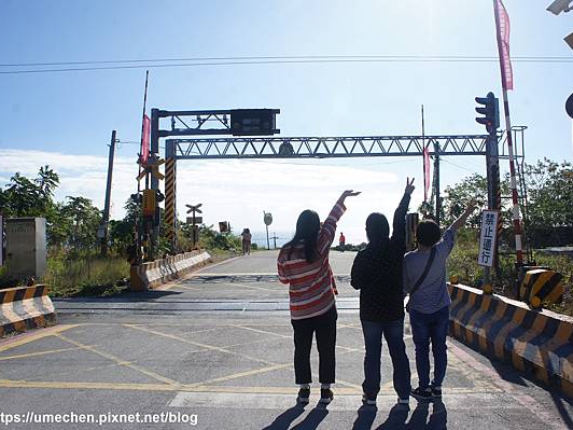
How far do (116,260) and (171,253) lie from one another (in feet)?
11.0

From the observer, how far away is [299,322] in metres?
5.42

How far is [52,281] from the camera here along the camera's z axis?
15.7 metres

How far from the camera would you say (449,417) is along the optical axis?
505 centimetres

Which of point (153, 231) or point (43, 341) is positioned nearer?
point (43, 341)

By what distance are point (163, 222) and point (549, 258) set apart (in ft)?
50.7

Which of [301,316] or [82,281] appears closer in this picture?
[301,316]

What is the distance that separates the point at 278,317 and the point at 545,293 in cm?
493

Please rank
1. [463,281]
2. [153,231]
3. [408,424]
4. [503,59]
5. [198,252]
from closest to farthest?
[408,424] < [503,59] < [463,281] < [153,231] < [198,252]

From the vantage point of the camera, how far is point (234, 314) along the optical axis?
11336mm

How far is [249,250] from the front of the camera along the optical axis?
3784 centimetres

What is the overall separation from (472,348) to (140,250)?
10675mm

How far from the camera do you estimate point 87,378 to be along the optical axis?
6.38 metres

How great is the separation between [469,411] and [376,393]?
843mm

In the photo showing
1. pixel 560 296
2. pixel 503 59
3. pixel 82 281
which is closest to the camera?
pixel 560 296

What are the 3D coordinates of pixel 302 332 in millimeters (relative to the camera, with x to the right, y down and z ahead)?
(147, 1100, 5432)

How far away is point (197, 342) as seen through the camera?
336 inches

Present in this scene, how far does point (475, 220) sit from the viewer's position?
3462 cm

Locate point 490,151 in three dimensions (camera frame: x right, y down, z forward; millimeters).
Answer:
(4690, -1460, 13235)

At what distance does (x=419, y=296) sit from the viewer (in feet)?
17.5

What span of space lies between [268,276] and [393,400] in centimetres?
1409

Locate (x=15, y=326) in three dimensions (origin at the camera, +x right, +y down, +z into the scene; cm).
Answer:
(-422, 173, 913)

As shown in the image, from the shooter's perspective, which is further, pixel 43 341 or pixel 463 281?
pixel 463 281
